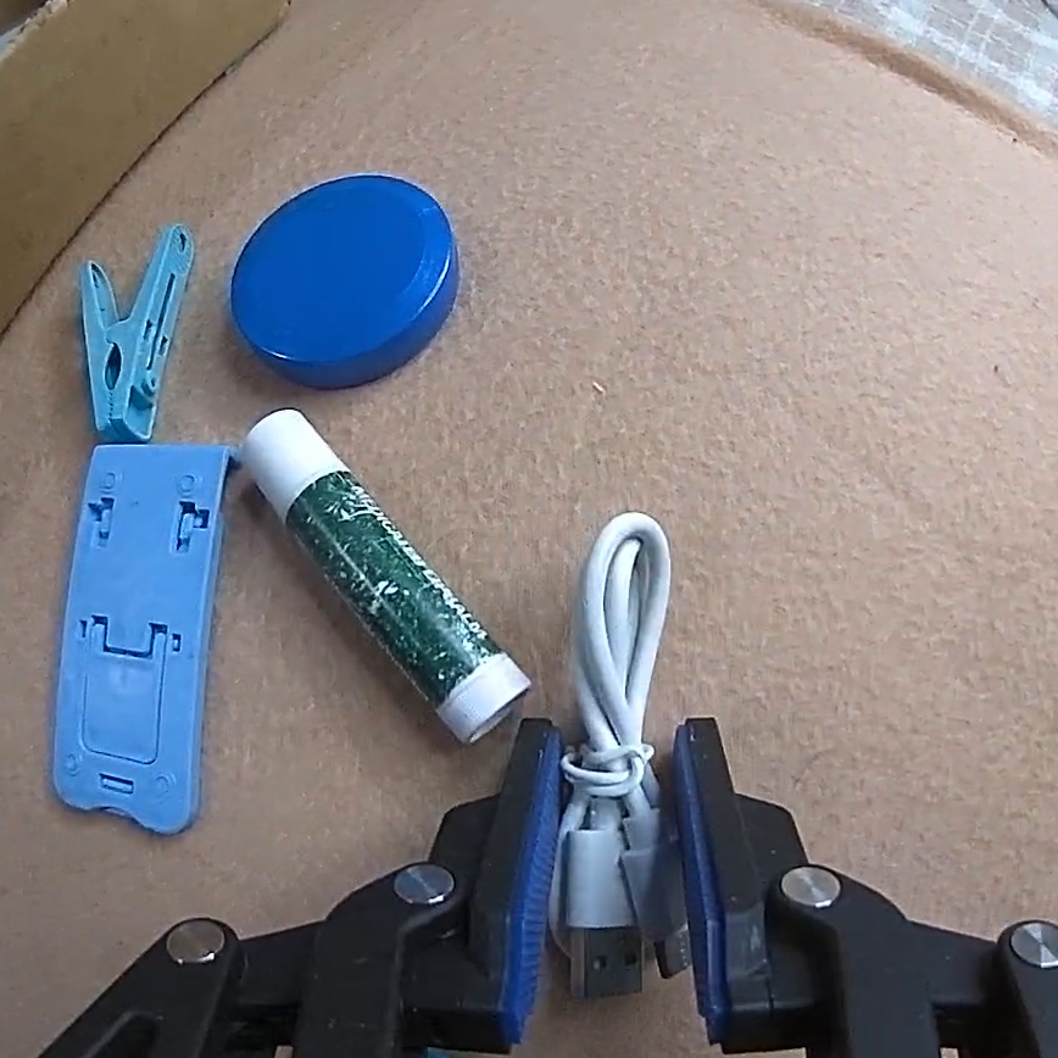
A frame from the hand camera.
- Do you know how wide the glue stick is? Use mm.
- My estimate is 14 millimetres.
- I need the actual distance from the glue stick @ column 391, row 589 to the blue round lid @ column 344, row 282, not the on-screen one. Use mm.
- 66 millimetres
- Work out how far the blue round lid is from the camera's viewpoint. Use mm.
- 139 millimetres, roughly.
